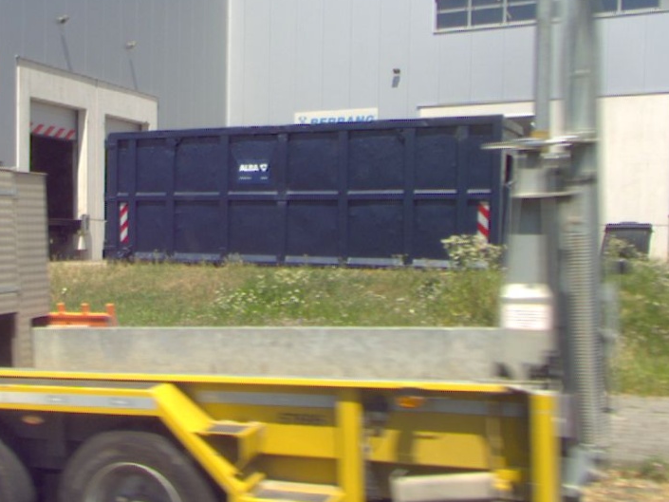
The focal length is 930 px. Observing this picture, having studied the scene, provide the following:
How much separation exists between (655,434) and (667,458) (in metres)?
0.88

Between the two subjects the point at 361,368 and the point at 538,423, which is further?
the point at 361,368

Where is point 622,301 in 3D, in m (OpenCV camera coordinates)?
(0.99, 0.18, 3.70)

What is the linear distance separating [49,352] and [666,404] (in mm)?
4960

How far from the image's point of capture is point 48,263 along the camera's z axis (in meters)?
6.72

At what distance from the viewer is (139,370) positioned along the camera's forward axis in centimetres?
634

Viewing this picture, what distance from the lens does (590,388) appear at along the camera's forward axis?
360 centimetres

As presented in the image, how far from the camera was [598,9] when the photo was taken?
372 centimetres

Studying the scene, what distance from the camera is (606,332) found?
373cm

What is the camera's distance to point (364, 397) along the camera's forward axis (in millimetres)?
5486

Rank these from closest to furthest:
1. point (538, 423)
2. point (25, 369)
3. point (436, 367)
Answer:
point (538, 423)
point (436, 367)
point (25, 369)

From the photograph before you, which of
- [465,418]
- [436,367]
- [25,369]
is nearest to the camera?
[465,418]

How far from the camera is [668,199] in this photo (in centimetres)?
3119

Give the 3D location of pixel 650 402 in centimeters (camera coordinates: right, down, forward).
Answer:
(243, 118, 823)

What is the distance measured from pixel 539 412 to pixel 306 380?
2670 millimetres

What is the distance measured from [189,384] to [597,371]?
3.09 meters

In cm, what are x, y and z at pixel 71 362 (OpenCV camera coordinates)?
(-188, 78, 647)

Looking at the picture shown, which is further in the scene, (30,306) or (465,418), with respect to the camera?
(30,306)

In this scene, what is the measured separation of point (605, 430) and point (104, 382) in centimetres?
360

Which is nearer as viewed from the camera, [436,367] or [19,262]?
[436,367]

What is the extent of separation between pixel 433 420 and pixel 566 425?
511 mm

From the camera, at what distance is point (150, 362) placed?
20.7 ft

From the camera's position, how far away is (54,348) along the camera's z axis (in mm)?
6530
